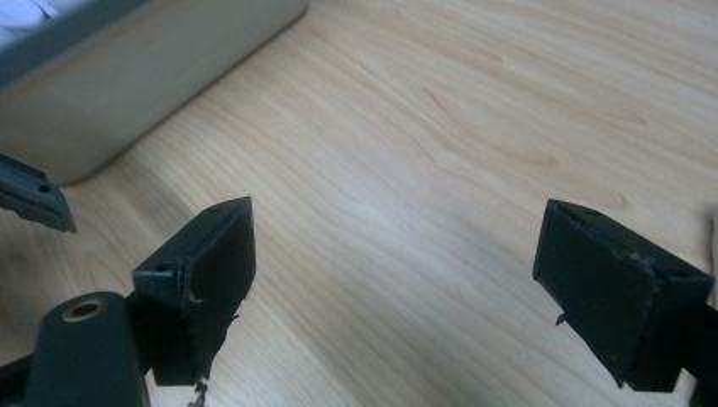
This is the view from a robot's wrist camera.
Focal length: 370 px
In terms of depth, which comes first from the camera: the spot at pixel 481,29 or the spot at pixel 566,334? Answer in JSON.
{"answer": "spot at pixel 566,334"}
Is the separation between the spot at pixel 469,353 and the camera under 30 cm? Answer in JSON.
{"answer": true}
distance from camera to the spot at pixel 424,139 in cm? Answer in JSON.
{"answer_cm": 23.3}
Okay, the spot at pixel 356,389 versus the spot at pixel 595,122: which one's closer to the camera? Answer in JSON.
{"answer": "spot at pixel 356,389"}
